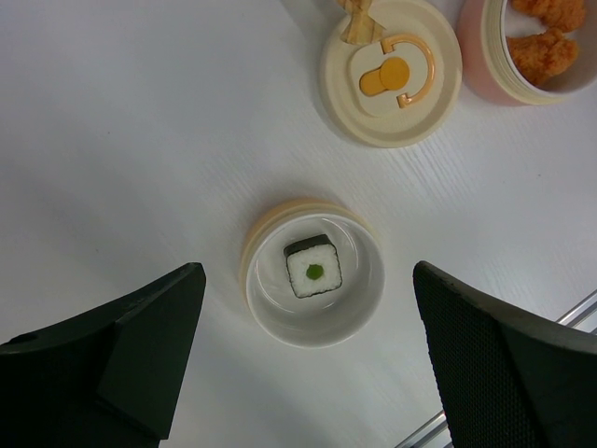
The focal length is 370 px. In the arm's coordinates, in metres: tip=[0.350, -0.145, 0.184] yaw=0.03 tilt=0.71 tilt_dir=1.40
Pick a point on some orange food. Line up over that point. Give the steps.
Orange food: pixel (542, 56)
Where the gripper would land: (279, 221)
Gap right in the image ≈ 0.203 m
Gap up in the image ≈ 0.121 m
Image right, in the arm's axes = (cos(yaw), sin(yaw)) = (cos(0.03), sin(0.03)) = (1.000, 0.030)
Image up, in the arm's axes = (-sin(yaw), cos(yaw)) = (-0.030, 1.000)
Move = gap right × image right + gap up × image up = 0.203 × (1.000, 0.030) + 0.121 × (-0.030, 1.000) = (0.199, 0.127) m
New position = tip + move = (0.350, -0.145) + (0.199, 0.127) = (0.549, -0.018) m
Distance to move = √(0.199² + 0.127²) = 0.236 m
Lined up already (within 0.02 m)? 0.236 ≥ 0.02, so no
